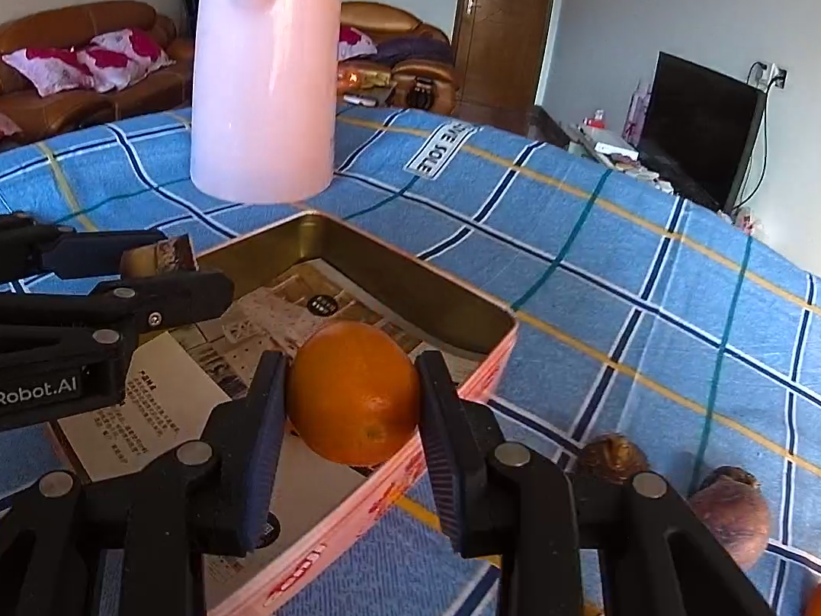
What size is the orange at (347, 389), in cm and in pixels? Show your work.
True size ≈ 3.4 cm
Opposite edges: (304, 343), (400, 446)
Size in the image = √((400 - 304)² + (446 - 343)²) = 141 px
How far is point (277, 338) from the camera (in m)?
0.256
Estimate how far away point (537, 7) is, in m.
3.663
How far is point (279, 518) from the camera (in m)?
0.162
